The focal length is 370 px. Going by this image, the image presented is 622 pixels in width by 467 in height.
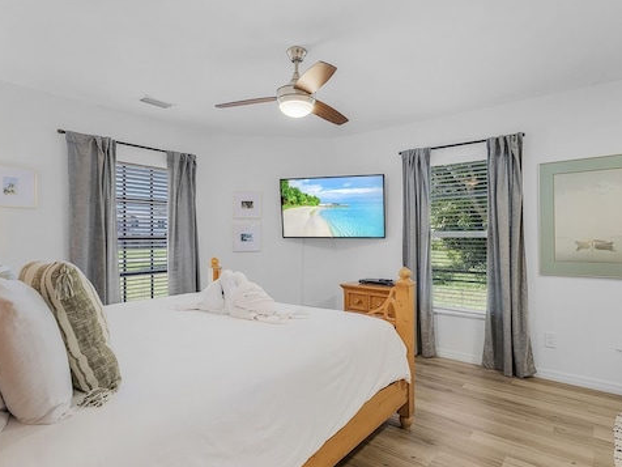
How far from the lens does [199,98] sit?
3.44m

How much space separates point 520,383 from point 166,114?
4.27m

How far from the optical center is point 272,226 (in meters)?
4.79

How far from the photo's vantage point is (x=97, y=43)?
248cm

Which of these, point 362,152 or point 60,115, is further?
point 362,152

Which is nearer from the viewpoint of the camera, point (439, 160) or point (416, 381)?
point (416, 381)

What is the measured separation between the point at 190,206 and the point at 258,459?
3.31 m

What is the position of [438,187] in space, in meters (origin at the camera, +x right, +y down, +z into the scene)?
(1.41, -0.50, 4.06)

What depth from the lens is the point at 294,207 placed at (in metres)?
4.64

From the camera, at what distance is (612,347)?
119 inches

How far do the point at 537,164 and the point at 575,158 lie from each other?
29 centimetres

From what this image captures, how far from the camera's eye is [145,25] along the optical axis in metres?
2.27

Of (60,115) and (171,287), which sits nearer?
(60,115)

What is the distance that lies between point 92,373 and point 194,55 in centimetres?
223

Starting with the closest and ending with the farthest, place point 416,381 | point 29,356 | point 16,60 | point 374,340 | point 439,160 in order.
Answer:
point 29,356 < point 374,340 < point 16,60 < point 416,381 < point 439,160

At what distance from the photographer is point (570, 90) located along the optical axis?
327cm

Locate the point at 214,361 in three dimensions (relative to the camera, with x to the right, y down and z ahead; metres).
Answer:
(-0.41, 0.55, 1.56)

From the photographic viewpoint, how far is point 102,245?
3485mm

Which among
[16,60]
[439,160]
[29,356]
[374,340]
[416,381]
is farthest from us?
[439,160]

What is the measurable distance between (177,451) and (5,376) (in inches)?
20.0

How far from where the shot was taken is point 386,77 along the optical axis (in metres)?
3.02

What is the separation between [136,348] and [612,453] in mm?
2747

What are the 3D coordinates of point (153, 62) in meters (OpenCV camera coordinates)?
(-1.15, -1.24, 2.73)
